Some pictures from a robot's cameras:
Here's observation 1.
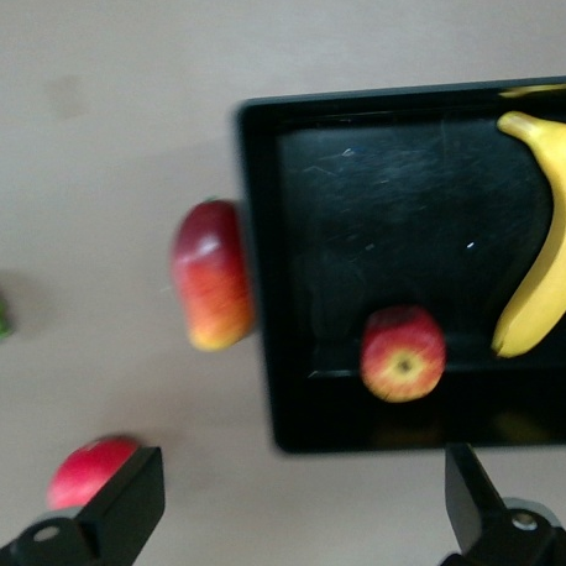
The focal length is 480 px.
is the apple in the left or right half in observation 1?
Right
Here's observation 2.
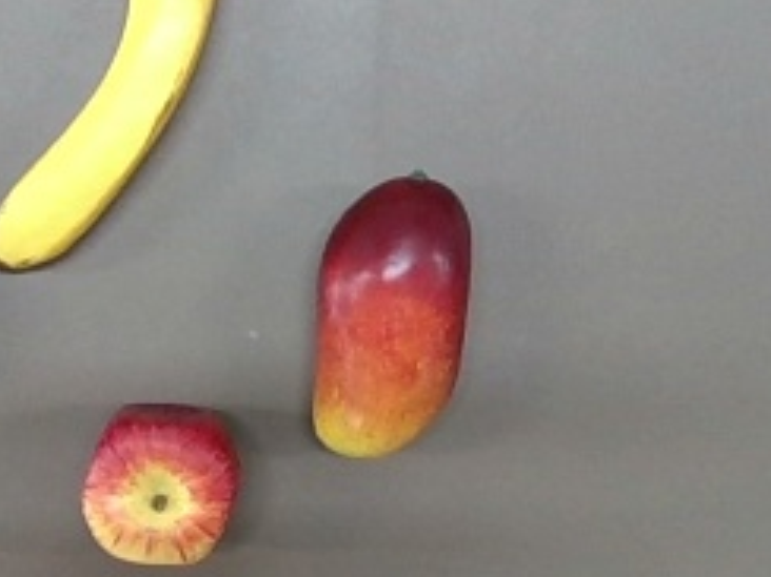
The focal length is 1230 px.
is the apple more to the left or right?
Left
